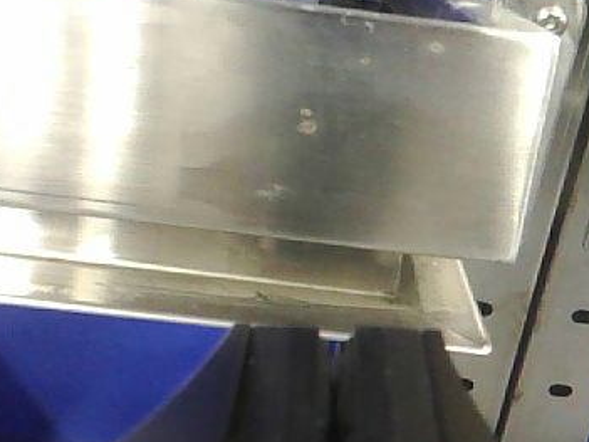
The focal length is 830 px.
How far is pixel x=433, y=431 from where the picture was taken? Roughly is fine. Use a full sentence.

The distance from the camera to pixel x=433, y=431 comes out to 94 mm.

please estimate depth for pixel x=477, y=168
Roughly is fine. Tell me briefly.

Pixel x=477, y=168 sits 242 mm from the camera.

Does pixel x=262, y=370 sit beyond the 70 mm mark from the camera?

yes

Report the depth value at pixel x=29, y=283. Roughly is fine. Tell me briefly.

In camera coordinates, pixel x=29, y=283 has a depth of 261 mm.

